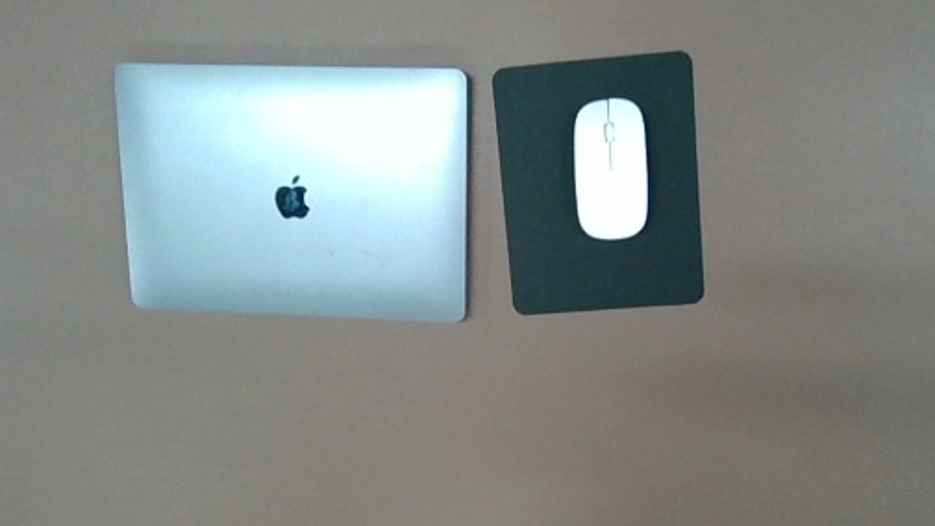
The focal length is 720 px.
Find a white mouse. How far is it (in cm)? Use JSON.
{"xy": [611, 128], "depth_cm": 57.3}
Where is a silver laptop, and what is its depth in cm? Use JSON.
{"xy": [293, 189], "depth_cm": 61.0}
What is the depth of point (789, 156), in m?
0.589
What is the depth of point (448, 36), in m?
0.588
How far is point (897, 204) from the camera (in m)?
0.591
